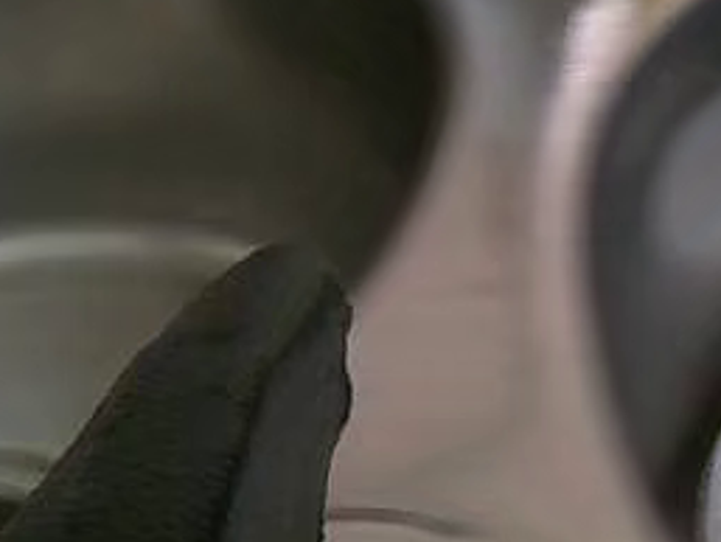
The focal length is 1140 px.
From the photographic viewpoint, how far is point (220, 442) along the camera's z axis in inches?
2.73

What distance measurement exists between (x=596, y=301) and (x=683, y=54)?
10.1cm

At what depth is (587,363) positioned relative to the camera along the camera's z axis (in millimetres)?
171

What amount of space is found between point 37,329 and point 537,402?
0.327 m

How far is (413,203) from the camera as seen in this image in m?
0.213

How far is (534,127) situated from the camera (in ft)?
0.749

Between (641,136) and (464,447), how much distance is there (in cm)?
10.7

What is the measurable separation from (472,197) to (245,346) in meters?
0.135

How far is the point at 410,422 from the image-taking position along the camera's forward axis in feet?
0.541

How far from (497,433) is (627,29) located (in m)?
0.132

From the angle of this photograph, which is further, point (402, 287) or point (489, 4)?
point (489, 4)

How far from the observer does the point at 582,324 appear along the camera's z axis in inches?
7.04

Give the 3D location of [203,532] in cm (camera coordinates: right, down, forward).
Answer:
(-0.8, 1.4, 6.3)

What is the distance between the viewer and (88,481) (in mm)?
69

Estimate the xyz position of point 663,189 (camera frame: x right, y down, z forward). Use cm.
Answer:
(6.6, -1.8, 24.2)

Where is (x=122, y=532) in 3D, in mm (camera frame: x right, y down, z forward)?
(-13, 14, 65)

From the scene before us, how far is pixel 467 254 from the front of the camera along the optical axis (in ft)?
0.646

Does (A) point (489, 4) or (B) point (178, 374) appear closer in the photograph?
(B) point (178, 374)

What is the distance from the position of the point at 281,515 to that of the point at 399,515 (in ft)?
0.257

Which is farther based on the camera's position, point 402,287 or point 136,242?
point 136,242

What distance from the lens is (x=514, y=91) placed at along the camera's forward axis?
0.791 ft

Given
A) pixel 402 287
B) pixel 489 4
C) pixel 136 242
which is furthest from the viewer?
pixel 136 242

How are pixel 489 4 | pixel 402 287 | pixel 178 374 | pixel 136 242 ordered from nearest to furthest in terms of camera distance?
pixel 178 374 < pixel 402 287 < pixel 489 4 < pixel 136 242
